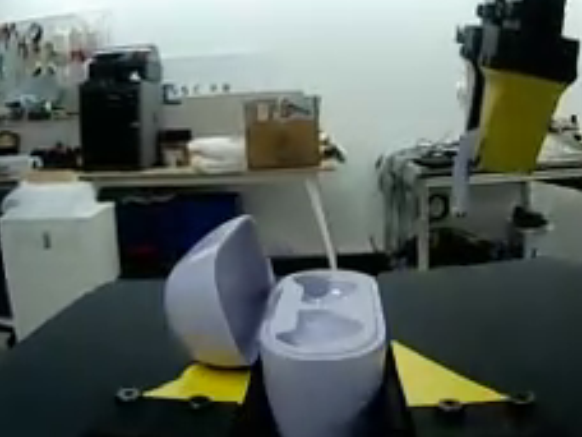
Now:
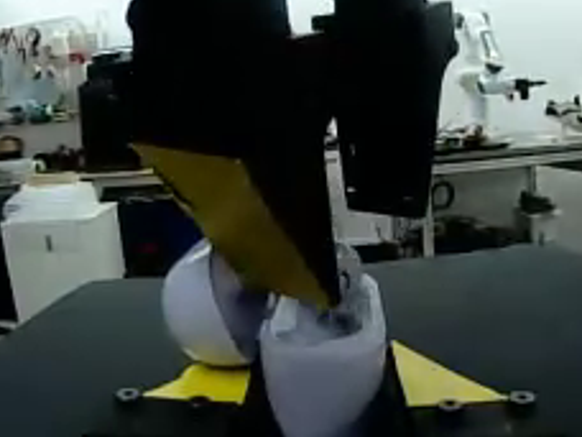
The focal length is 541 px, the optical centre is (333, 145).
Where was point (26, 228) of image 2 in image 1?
[24, 225]
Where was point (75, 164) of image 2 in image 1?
[72, 163]
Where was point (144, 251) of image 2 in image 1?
[139, 252]
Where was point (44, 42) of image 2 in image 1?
[46, 38]
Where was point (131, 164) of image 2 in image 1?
[129, 165]
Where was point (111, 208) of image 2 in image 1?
[108, 207]
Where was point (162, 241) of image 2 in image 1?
[157, 242]
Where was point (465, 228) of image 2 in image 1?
[458, 241]
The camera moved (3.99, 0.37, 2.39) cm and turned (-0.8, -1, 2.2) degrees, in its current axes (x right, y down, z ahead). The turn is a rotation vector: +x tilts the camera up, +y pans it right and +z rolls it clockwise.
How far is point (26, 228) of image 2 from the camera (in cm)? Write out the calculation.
Same point in image 1: (24, 225)
Lens distortion: too large to triangulate
Depth: about 195.2 cm
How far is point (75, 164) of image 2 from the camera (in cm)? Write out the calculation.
Same point in image 1: (72, 163)
Lens distortion: too large to triangulate
Depth: about 295.9 cm
